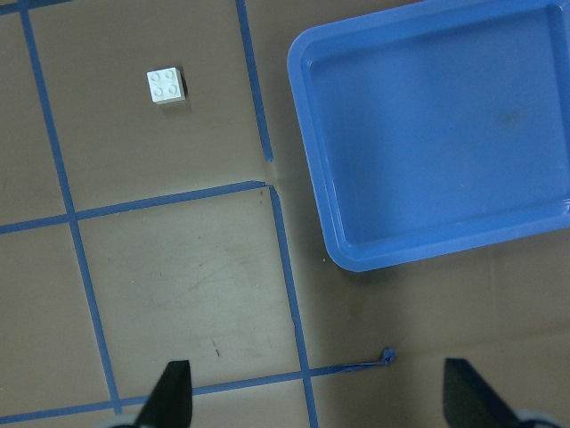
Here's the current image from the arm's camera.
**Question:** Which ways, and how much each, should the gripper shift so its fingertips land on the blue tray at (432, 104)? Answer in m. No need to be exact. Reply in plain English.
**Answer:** In the end effector's own frame, reaching the blue tray takes a move of 0.15 m to the right, 0.15 m up and 0.32 m forward.

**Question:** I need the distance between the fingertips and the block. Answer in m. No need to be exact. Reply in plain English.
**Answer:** The Euclidean distance from the gripper fingertips to the block is 0.38 m.

